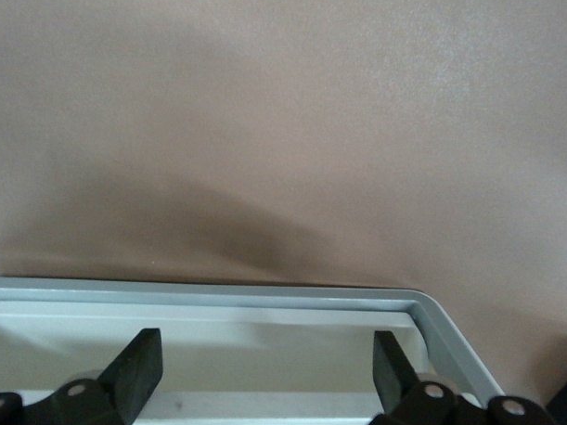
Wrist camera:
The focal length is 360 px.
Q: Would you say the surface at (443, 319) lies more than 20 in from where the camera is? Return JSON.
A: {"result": false}
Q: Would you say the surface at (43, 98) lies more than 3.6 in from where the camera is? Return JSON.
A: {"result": true}
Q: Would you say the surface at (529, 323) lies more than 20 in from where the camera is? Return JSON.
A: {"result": false}
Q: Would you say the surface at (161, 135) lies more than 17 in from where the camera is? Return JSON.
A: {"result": false}
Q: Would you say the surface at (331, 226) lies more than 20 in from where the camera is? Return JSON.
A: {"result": false}
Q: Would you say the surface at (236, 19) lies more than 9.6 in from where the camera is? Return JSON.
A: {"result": false}
